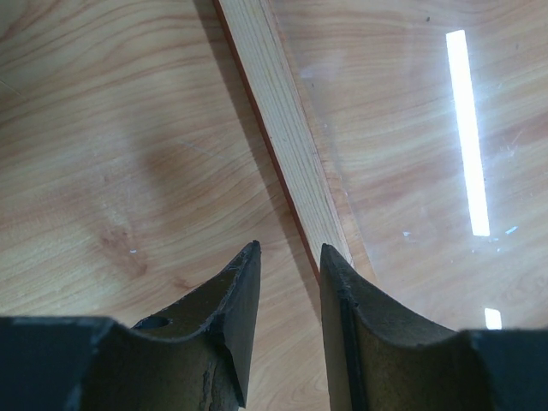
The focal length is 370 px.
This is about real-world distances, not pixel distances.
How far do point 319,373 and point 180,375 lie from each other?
176 millimetres

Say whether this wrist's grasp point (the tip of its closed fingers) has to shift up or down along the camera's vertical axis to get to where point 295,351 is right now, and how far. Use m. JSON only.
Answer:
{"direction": "down", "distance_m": 0.060}

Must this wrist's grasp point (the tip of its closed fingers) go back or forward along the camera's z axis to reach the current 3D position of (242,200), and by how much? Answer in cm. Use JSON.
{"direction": "forward", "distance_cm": 2.2}

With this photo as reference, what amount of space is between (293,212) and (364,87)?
0.066 metres

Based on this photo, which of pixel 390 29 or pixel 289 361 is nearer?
pixel 390 29

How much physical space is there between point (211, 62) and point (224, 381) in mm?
126

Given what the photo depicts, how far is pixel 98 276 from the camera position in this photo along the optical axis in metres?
0.166

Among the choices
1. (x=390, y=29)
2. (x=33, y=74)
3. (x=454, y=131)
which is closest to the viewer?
(x=33, y=74)

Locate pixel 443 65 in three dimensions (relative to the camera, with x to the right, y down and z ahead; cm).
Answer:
(8.2, -6.7, 17.4)

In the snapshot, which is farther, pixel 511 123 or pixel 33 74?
pixel 511 123

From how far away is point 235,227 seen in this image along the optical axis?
17.3 centimetres

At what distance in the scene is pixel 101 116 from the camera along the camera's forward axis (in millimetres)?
150

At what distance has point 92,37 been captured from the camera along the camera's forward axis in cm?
14.2

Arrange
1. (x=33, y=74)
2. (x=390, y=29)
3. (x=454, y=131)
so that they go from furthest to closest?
(x=454, y=131) > (x=390, y=29) > (x=33, y=74)

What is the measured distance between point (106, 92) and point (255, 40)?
0.062 metres

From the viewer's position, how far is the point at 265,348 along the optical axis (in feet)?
0.636

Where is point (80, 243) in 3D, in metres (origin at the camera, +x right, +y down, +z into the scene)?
(-0.082, 0.016, 0.161)

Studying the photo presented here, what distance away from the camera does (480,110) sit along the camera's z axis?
184mm

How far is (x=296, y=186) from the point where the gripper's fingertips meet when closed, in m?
0.033

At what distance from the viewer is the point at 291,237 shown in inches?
7.11

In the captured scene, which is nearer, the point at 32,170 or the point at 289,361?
the point at 32,170

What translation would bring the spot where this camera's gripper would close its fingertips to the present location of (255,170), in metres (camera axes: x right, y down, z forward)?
(-0.014, -0.034, 0.019)

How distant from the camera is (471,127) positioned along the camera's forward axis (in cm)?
18.6

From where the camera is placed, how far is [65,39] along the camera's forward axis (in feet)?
0.460

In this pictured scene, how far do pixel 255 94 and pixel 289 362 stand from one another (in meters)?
0.140

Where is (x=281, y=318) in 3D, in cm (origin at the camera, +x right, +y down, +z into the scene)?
(0.4, 5.8, 19.1)

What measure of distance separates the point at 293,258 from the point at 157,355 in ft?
0.472
